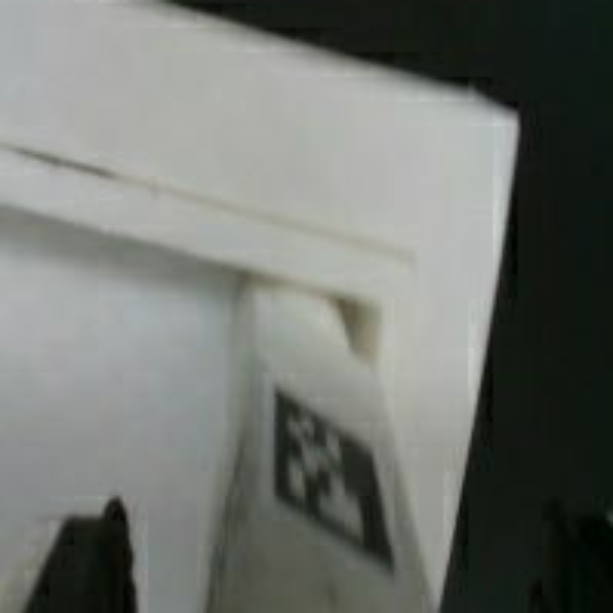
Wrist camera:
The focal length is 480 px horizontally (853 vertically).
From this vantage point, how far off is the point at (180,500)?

Its depth is about 15.4 cm.

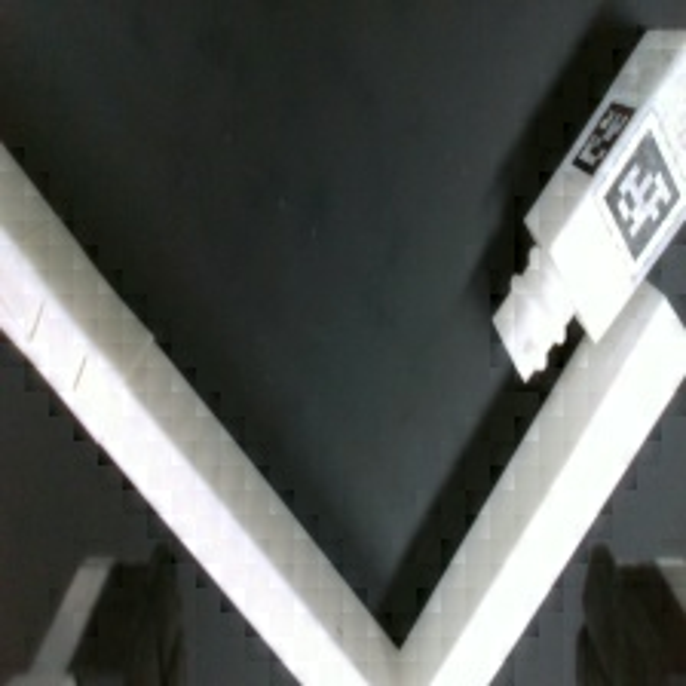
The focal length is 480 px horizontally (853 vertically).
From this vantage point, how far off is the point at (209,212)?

Its depth is about 21.6 cm.

